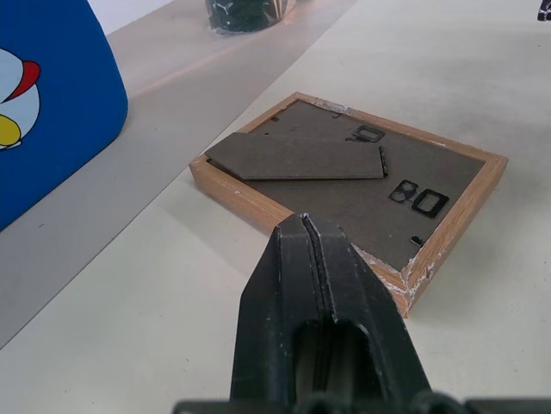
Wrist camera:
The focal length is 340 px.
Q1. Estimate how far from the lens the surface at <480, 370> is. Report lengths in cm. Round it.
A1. Approximately 15 centimeters.

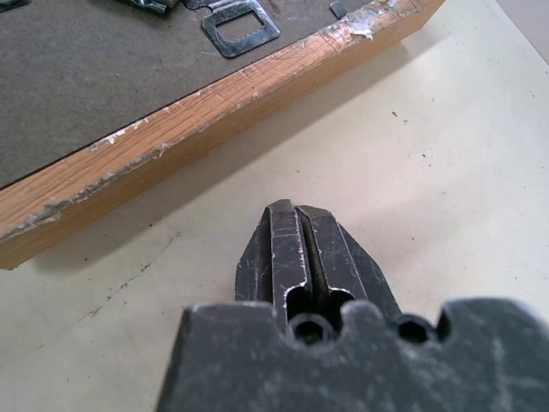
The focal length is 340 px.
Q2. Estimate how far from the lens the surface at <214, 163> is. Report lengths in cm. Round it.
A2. Approximately 12 centimeters.

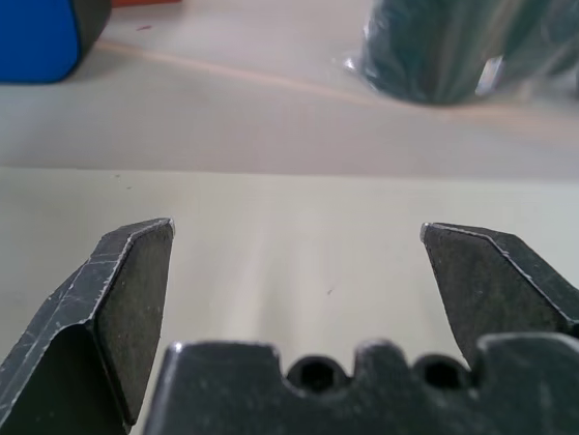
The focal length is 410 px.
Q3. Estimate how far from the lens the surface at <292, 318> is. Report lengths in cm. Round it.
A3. Approximately 16 centimeters.

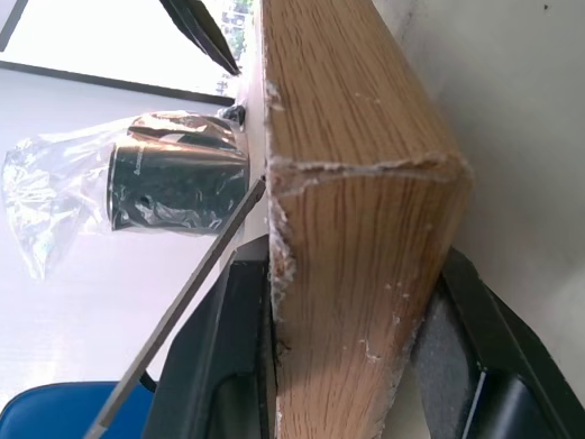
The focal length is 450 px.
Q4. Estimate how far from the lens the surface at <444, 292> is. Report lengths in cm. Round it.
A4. Approximately 8 centimeters.

